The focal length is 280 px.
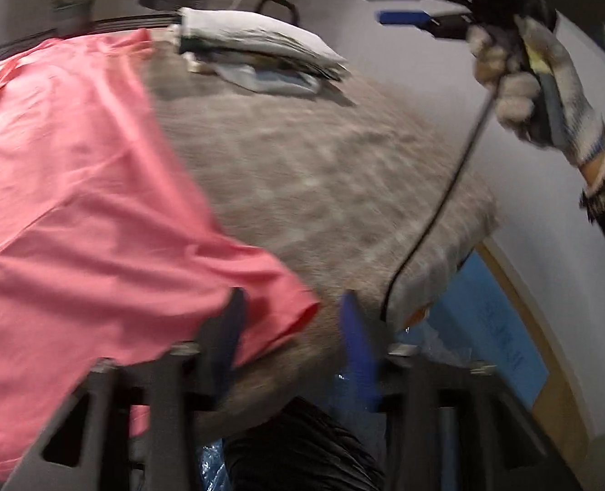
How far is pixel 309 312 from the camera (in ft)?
0.48

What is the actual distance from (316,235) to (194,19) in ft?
1.20

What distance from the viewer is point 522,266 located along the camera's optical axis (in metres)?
0.82

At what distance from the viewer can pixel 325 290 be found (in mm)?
186

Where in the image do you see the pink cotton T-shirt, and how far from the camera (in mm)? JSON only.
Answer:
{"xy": [64, 220], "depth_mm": 136}

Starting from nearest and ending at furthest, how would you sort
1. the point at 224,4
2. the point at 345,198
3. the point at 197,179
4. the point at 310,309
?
1. the point at 310,309
2. the point at 197,179
3. the point at 345,198
4. the point at 224,4

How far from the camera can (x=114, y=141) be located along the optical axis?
186 mm

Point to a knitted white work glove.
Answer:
[533,79]

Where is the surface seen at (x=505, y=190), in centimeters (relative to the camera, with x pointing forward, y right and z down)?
(80.4, 73.8, -18.4)

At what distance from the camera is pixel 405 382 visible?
0.07 meters

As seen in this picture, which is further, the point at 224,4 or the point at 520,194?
the point at 224,4

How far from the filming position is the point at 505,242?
860 millimetres

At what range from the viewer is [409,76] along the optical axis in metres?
0.93

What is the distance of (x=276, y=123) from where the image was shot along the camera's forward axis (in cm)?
28.9

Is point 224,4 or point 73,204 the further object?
point 224,4

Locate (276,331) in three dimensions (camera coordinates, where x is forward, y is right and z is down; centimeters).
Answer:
(15.0, -1.4, 4.8)

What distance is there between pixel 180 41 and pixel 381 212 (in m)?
0.32

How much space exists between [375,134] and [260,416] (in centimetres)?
36.0

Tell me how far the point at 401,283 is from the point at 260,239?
11.6 centimetres
